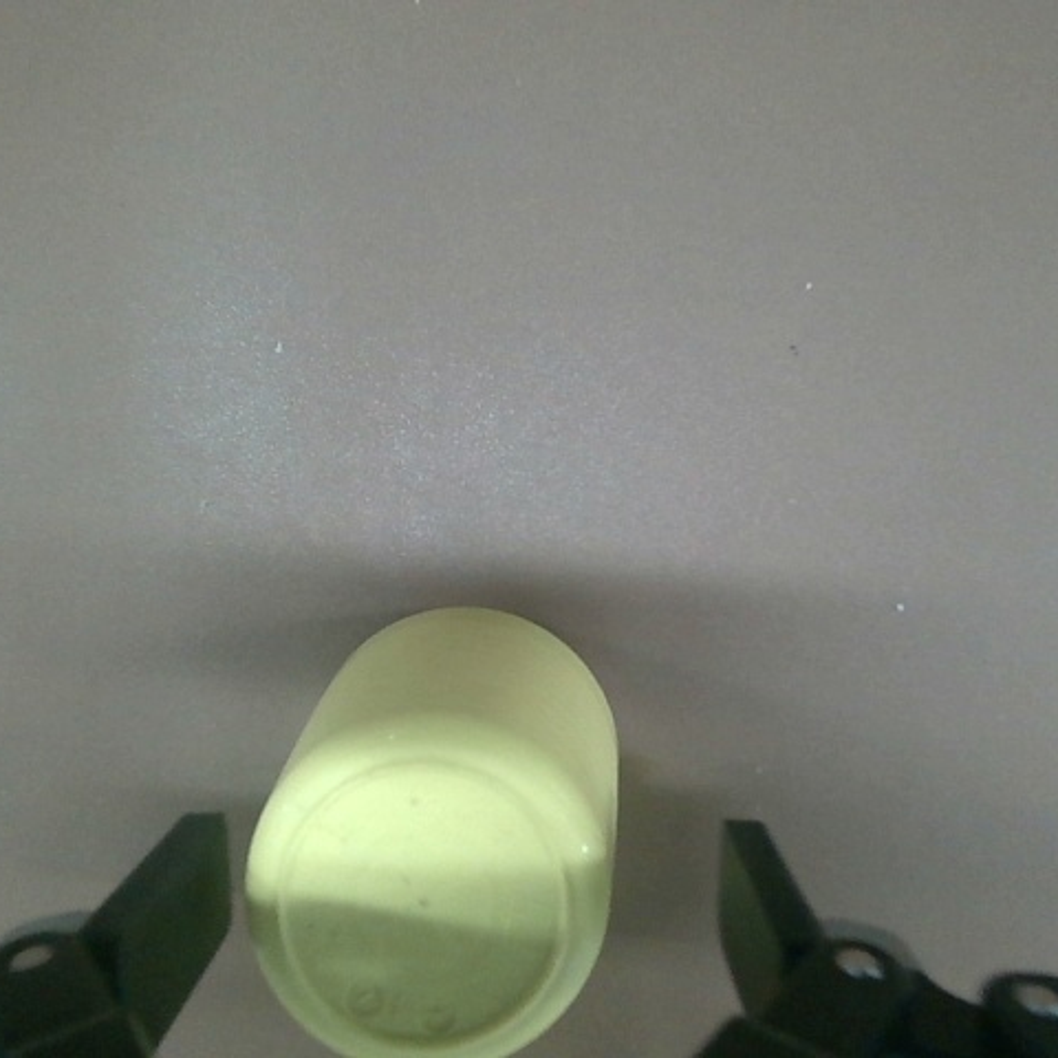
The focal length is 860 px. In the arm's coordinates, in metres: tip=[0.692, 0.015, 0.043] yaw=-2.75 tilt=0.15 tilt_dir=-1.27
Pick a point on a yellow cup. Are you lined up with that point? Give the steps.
Yellow cup: pixel (428, 887)
Spot straight below the gripper: (482, 842)
Offset right in the image ≈ -0.006 m
Offset up in the image ≈ 0.006 m (measured in the arm's xy plane; from this camera angle, the point appears below the landing spot)
Image right, in the arm's axes = (cos(yaw), sin(yaw)) = (cos(-2.75), sin(-2.75)) = (-0.924, -0.382)
Image up, in the arm's axes = (-sin(yaw), cos(yaw)) = (0.382, -0.924)
Move = offset right × image right + offset up × image up = -0.006 × (-0.924, -0.382) + 0.006 × (0.382, -0.924) = (0.008, -0.003) m
Target = tip + move = (0.692, 0.015) + (0.008, -0.003) = (0.700, 0.012) m
Length of the move = √(0.008² + (-0.003)²) = 0.009 m
Lined up (within 0.02 m)? 0.009 < 0.02, so yes
